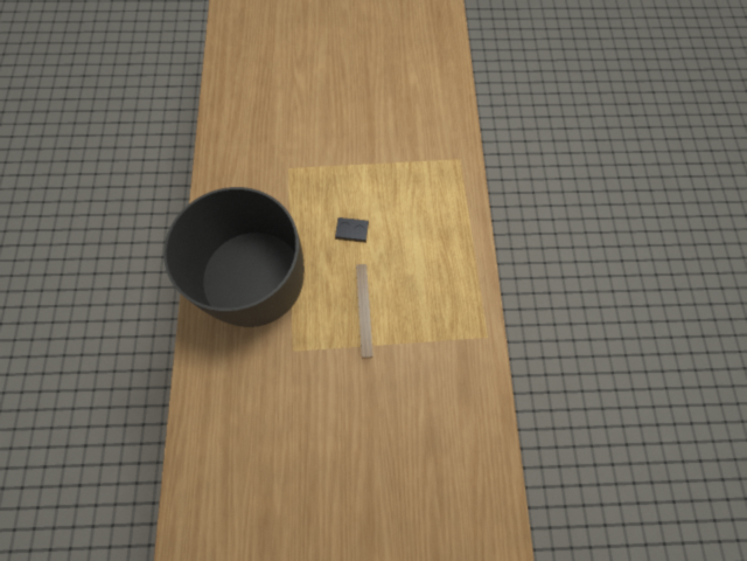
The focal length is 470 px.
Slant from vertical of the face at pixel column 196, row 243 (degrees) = 4
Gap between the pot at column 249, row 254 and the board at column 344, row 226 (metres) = 0.08
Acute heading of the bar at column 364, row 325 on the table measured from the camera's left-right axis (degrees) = 86
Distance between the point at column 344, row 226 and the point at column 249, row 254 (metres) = 0.21
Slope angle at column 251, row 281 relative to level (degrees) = 0
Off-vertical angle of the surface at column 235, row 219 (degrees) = 5
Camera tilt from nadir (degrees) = 19
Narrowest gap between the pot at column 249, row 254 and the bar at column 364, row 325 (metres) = 0.10
